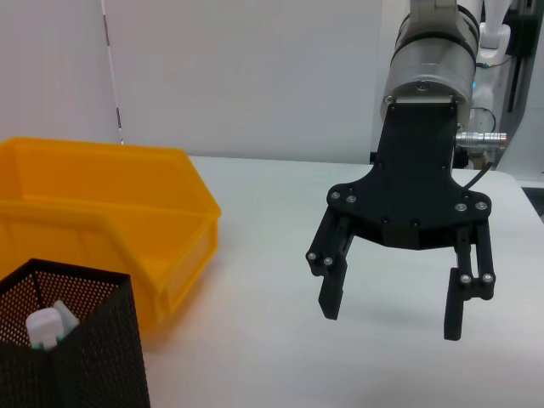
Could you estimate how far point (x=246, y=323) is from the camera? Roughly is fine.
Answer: around 17 inches
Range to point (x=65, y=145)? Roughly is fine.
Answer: around 20 inches
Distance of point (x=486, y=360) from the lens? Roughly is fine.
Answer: around 15 inches
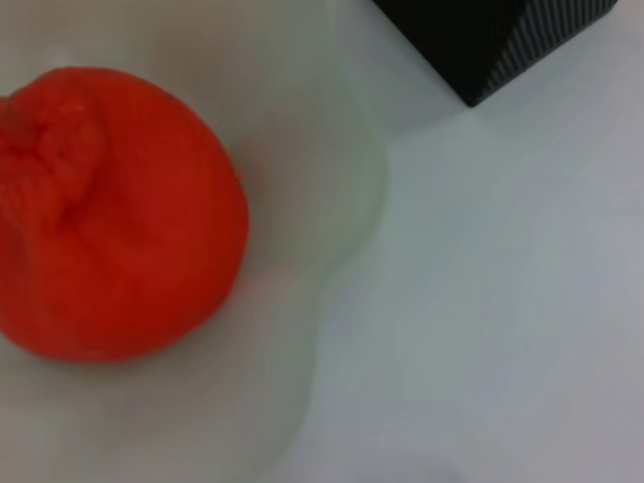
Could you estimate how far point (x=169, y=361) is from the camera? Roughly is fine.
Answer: around 8 inches
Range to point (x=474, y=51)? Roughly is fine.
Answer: around 9 inches
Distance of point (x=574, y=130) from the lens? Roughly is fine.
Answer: around 10 inches
